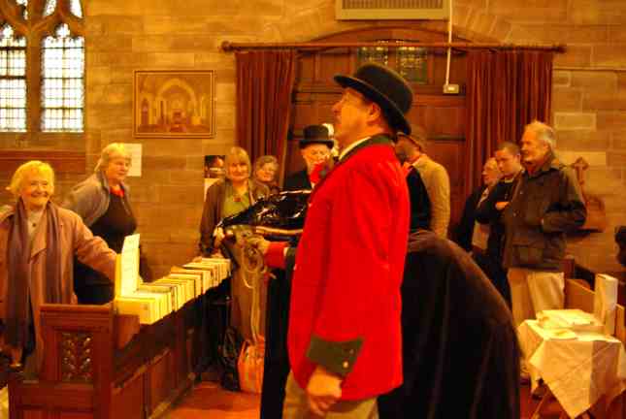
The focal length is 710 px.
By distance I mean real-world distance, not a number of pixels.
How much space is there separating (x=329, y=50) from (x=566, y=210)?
289 cm

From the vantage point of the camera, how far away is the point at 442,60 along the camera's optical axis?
6.12 metres

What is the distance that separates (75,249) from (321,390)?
224 cm

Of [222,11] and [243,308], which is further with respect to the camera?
[222,11]

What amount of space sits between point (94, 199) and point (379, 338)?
8.87ft

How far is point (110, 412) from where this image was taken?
9.49 feet

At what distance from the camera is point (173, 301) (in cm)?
336

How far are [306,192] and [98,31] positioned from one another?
4468mm

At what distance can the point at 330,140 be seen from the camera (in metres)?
4.30

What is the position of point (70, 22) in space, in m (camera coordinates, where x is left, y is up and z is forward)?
(2.34, 1.80, 6.86)

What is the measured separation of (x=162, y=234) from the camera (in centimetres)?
634

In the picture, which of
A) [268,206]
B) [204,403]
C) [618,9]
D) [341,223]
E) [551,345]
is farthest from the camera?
[618,9]

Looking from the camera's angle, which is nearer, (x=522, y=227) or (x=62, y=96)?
(x=522, y=227)

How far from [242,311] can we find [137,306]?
1.36 metres

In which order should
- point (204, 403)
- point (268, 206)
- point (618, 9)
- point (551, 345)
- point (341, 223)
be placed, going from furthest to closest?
point (618, 9)
point (204, 403)
point (551, 345)
point (268, 206)
point (341, 223)

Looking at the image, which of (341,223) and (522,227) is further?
(522,227)

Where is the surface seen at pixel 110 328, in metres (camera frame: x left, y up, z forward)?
(0.82, -0.48, 2.87)

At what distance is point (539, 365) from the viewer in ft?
10.2

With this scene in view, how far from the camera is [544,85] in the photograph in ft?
19.3

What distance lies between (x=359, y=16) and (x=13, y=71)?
347 centimetres

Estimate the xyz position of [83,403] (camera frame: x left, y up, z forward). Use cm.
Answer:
(92, -78, 287)

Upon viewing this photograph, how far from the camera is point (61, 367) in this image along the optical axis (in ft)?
9.46

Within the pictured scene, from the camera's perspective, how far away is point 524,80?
590cm
